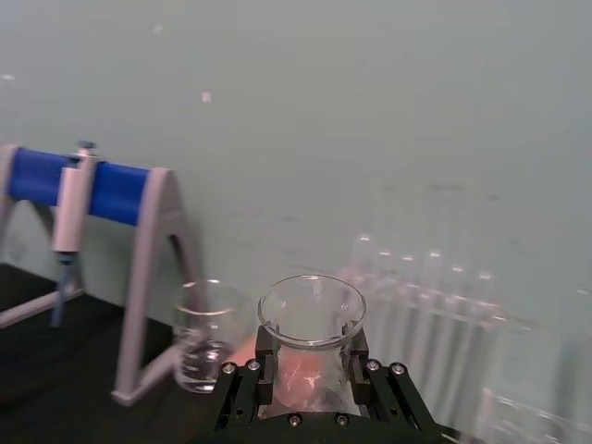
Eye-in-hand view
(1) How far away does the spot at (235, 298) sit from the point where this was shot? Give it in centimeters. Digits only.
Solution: 48.8
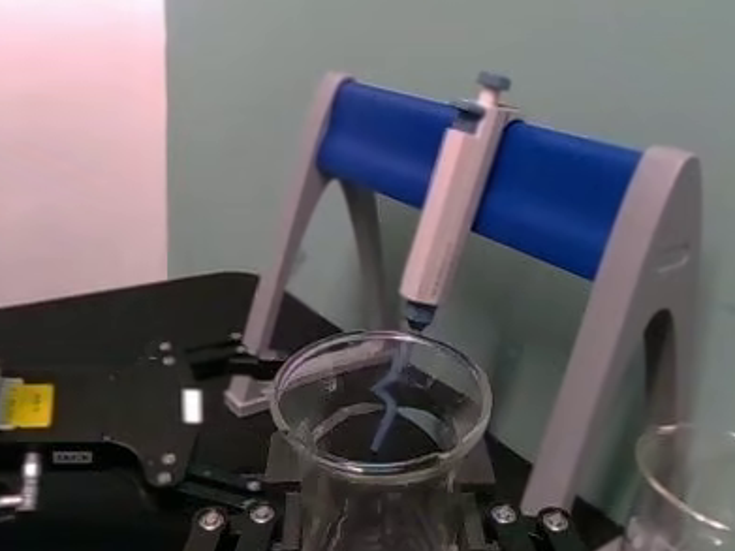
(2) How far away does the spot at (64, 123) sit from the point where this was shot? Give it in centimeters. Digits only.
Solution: 96.0
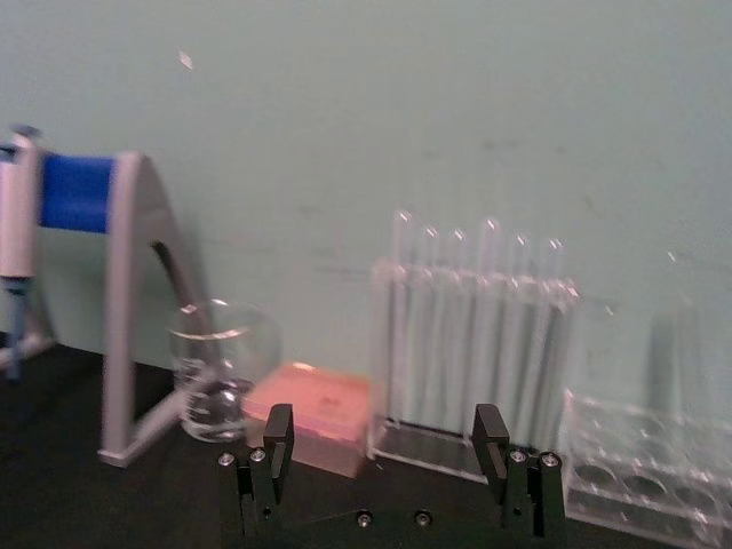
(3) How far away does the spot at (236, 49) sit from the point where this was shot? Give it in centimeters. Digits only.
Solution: 42.1
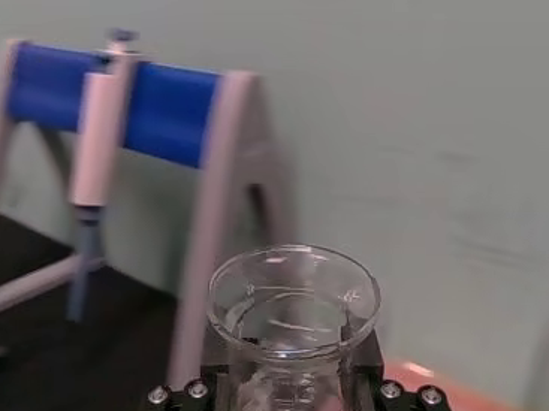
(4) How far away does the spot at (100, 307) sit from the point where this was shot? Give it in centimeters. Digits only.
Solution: 62.1
